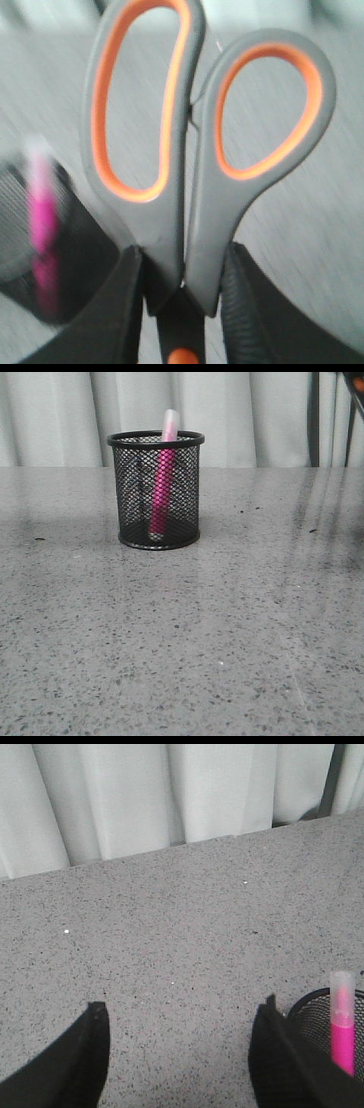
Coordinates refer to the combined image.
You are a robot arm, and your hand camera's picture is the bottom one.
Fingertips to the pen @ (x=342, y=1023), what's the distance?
13.4 cm
